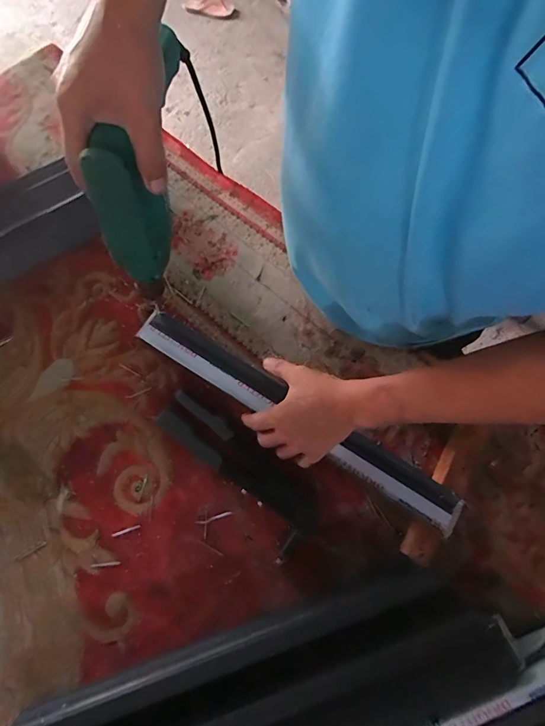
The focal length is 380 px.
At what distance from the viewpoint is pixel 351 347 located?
0.546 meters

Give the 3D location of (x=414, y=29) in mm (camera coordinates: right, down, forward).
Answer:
(71, -166, 190)

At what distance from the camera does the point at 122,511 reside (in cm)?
49.6

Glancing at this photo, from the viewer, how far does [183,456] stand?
51.3 centimetres

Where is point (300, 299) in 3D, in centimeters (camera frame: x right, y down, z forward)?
(4.1, -9.4, 56.5)

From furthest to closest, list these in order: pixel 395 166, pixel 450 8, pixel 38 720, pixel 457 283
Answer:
1. pixel 38 720
2. pixel 457 283
3. pixel 395 166
4. pixel 450 8

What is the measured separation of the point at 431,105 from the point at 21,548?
0.608 metres

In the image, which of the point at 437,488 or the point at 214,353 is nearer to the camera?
the point at 437,488

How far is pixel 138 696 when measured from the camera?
16.49 inches

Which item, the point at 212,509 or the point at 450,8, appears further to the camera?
the point at 212,509

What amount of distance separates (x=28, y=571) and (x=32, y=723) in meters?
0.150

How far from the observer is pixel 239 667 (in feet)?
1.398

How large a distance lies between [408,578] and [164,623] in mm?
295

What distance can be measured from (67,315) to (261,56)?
186.7 centimetres

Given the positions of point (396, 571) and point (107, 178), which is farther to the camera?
point (396, 571)

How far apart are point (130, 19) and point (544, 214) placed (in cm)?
31.4

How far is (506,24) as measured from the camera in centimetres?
16.2

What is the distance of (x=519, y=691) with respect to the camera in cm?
40.6

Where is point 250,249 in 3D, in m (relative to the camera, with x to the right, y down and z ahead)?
(-0.034, -0.176, 0.594)

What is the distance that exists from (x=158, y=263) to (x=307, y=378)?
21.2cm

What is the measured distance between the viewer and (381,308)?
39.0cm

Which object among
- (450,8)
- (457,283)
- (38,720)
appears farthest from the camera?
(38,720)

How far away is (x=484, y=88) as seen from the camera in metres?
0.183
